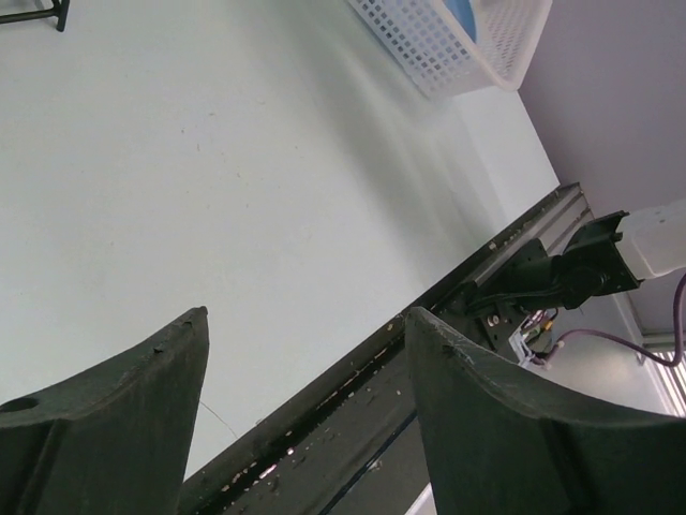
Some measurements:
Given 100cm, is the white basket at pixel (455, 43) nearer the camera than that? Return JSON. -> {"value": true}
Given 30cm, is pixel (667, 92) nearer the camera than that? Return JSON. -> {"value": false}
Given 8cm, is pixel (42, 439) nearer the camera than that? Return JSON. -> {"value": true}
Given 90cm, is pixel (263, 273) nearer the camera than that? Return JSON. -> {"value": true}
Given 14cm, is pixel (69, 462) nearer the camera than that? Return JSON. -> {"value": true}
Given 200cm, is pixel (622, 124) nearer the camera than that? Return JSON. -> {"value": true}
